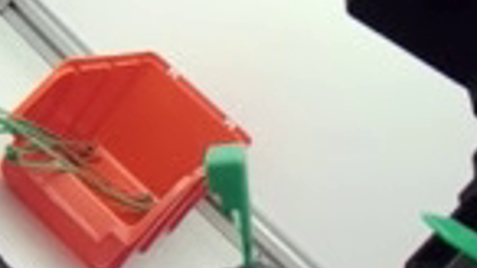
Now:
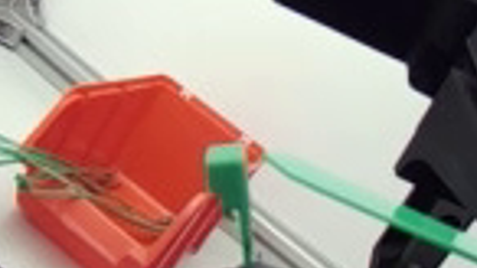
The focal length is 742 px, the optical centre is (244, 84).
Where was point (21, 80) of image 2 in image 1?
[7, 45]
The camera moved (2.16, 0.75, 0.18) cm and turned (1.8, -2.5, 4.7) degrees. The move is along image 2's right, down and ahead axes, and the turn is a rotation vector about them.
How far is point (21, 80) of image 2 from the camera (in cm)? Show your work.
Same point in image 1: (7, 45)
Lens distortion: too large to triangulate
Estimated depth: about 87.2 cm
